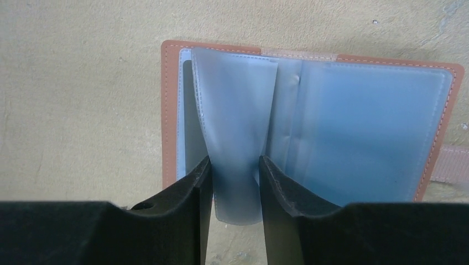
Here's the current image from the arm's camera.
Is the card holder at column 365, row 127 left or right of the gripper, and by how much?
From here, 7.5 centimetres right.
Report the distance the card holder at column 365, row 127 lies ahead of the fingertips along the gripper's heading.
The card holder at column 365, row 127: 0.9 centimetres.
